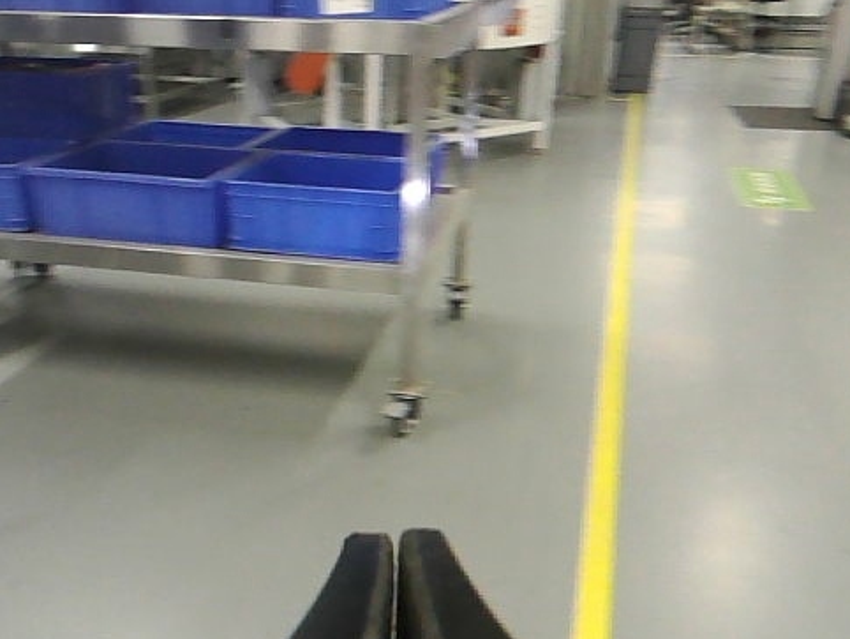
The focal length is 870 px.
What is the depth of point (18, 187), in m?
2.09
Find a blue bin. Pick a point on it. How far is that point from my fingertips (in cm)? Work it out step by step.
Where the fingertips would meet: pixel (398, 595), depth: about 12.0 cm
Blue bin: pixel (117, 189), depth: about 204.5 cm
Forward = object depth - fingertip depth = 204.5 - 12.0 = 192.5 cm
Right of the fingertips: about -65.5 cm
Down from the fingertips: about -46.8 cm
Straight-line distance = sqrt(forward^2 + right^2 + down^2) = sqrt(192.5^2 + (-65.5)^2 + (-46.8)^2) = 208.7 cm
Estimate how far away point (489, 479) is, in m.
1.87
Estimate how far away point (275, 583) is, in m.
1.55
